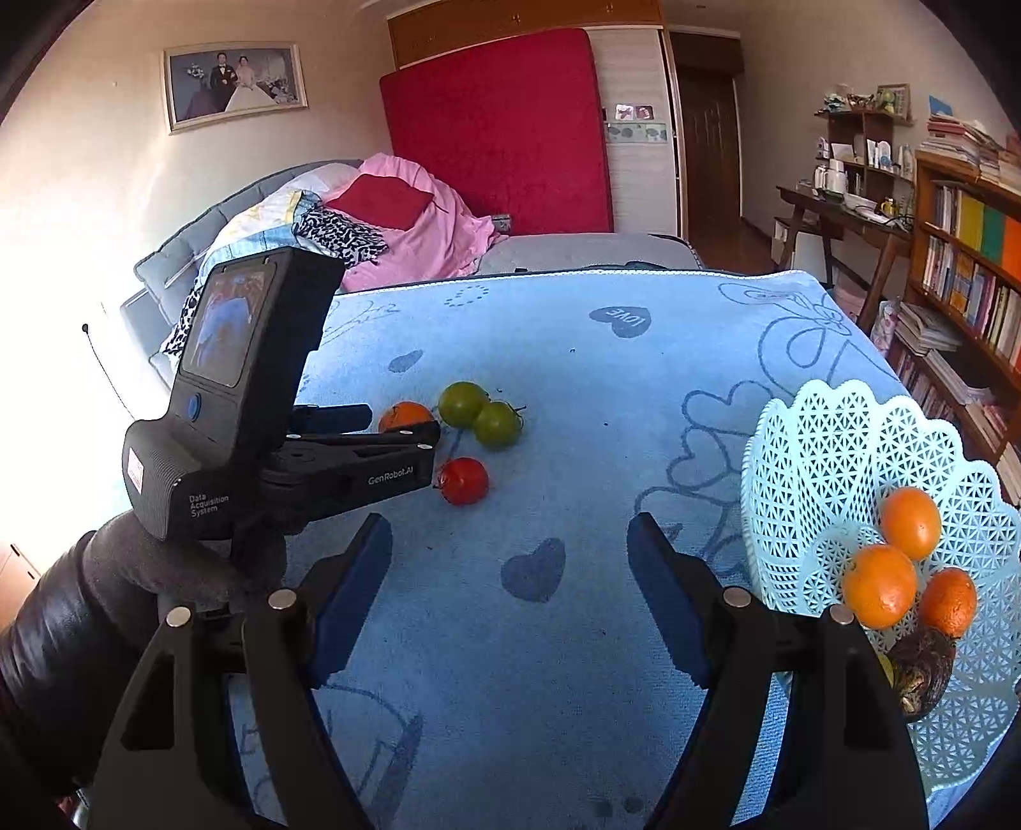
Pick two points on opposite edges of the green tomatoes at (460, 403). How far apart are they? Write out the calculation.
True size: about 3.3 cm
Opposite edges: (447, 424), (473, 384)
Size in the image = sqrt((473 - 447)^2 + (424 - 384)^2) = 48 px
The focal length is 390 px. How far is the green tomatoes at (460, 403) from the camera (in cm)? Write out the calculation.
Distance = focal length * true size / size in the image = 390 * 3.3 / 48 = 26.8 cm
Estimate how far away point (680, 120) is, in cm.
229.6
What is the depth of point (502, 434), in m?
0.245
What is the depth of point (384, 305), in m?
0.503
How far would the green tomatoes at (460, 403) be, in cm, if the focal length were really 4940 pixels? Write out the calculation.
Distance = focal length * true size / size in the image = 4940 * 3.3 / 48 = 339.6 cm
